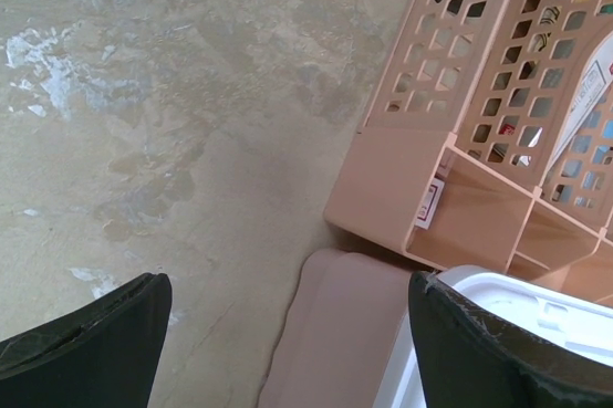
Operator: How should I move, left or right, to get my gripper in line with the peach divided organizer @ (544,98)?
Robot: right
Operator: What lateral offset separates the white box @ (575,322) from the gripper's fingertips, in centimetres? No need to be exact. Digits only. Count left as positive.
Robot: -13
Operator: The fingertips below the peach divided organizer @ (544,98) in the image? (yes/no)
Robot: Yes
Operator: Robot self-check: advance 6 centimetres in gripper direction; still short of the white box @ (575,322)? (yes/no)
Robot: No
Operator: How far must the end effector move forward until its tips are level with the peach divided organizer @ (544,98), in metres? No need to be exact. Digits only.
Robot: 0.18
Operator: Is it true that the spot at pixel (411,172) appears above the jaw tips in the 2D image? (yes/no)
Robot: Yes
